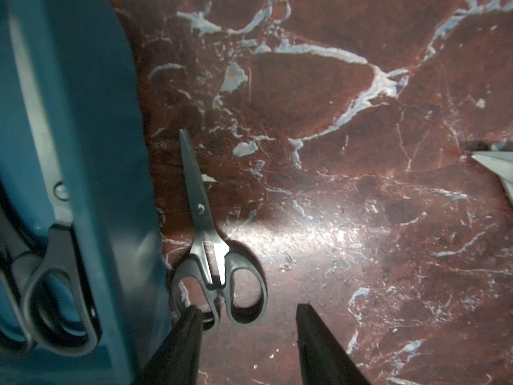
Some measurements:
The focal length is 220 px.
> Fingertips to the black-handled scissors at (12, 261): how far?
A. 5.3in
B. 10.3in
A. 5.3in
